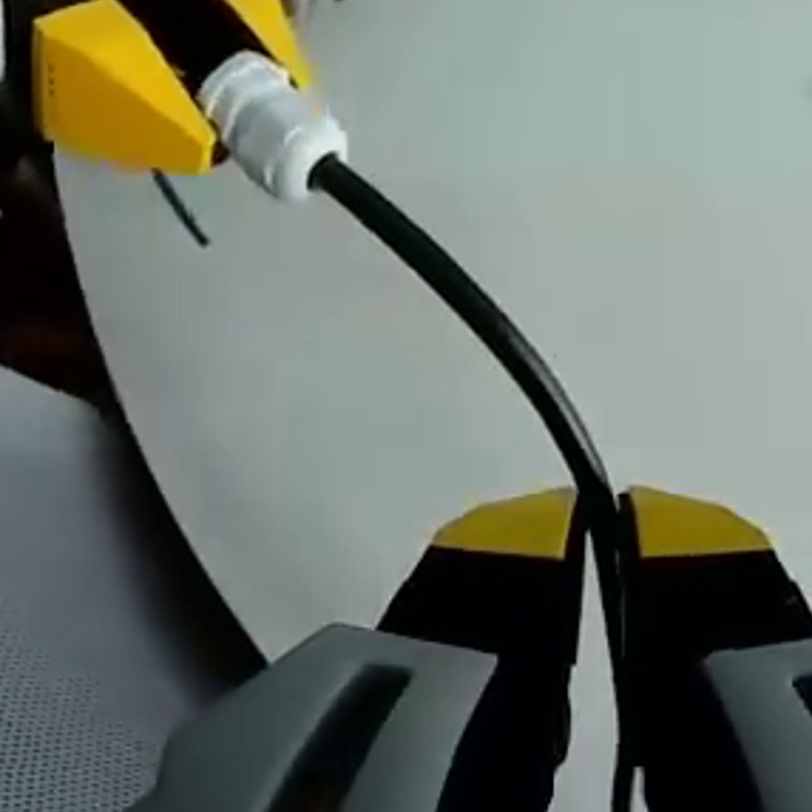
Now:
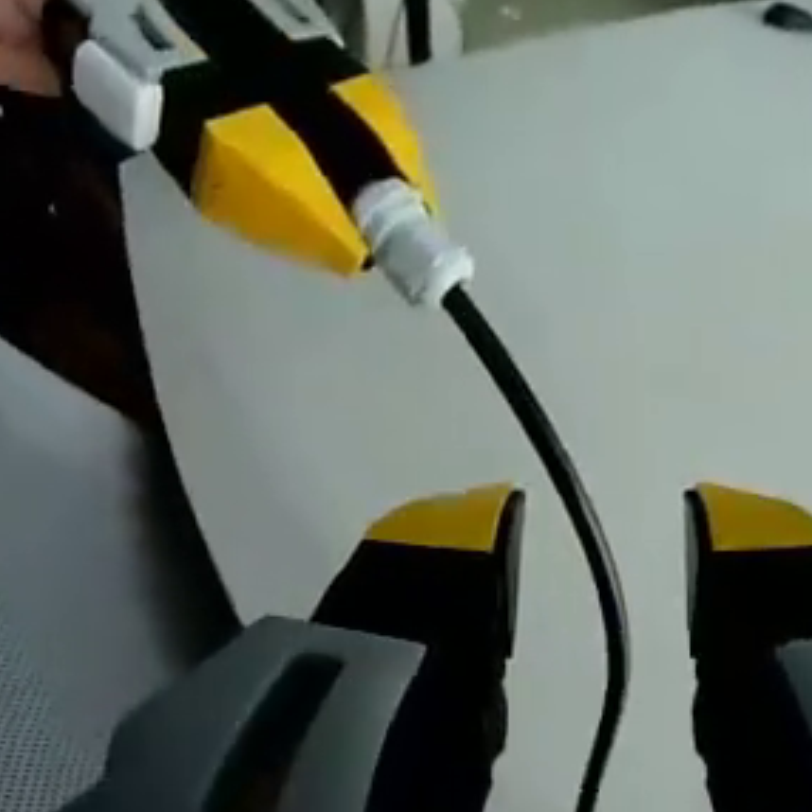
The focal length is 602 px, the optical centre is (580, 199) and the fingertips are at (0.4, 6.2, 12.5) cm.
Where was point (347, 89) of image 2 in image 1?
out of view
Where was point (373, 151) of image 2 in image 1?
[233, 33]
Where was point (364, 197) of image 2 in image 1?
[213, 78]
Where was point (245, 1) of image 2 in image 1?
out of view
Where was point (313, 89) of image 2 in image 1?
out of view
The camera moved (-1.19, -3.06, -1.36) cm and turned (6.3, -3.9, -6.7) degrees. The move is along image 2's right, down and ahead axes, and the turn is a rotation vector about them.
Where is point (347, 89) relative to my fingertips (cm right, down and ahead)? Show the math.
Match in image 1: out of view, so can't triangulate
Depth by eye ≈ 14.9 cm
Right of the camera ≈ -6.2 cm
Down from the camera ≈ -2.9 cm
From the fingertips = (right, down, depth) − fingertips = (-6.2, -2.9, 14.9) − (0.4, 6.2, 12.5) = (-6.6, -9.1, 2.4) cm
Between the fingers? no
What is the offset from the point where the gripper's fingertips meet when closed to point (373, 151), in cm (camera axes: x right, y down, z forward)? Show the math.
Match in image 1: (233, 33)
Lens distortion: too large to triangulate
Depth by eye ≈ 14.0 cm
Right of the camera ≈ -5.0 cm
Down from the camera ≈ -1.2 cm
From the fingertips = (right, down, depth) − fingertips = (-5.0, -1.2, 14.0) − (0.4, 6.2, 12.5) = (-5.4, -7.4, 1.5) cm
Between the fingers? no
